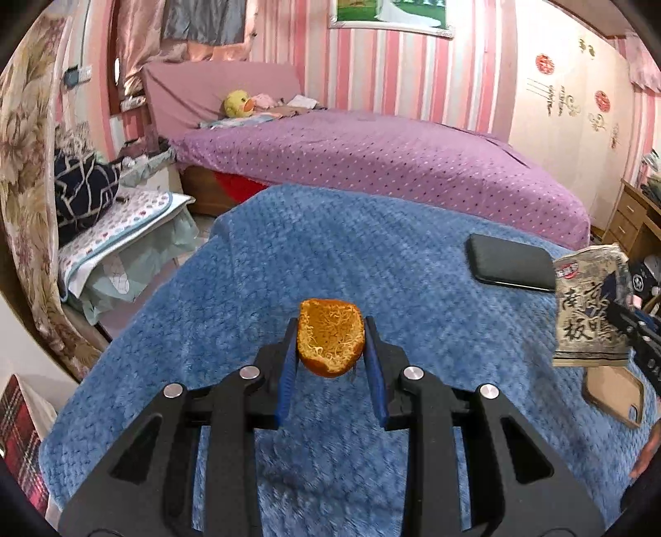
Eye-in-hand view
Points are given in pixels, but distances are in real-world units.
distance from point (239, 103) to point (209, 400) is roughly 186.9 cm
As far as I can tell, point (209, 400) is 6.4 cm from the camera.
Point (293, 303) is at a depth of 23.9 cm.
The range from the camera to point (239, 103) is 142.5 cm.
A string stretched from point (221, 293) to point (323, 290) would measure 10.4 cm.
The direct distance between point (293, 303) and point (347, 386) works out to 9.5 cm.
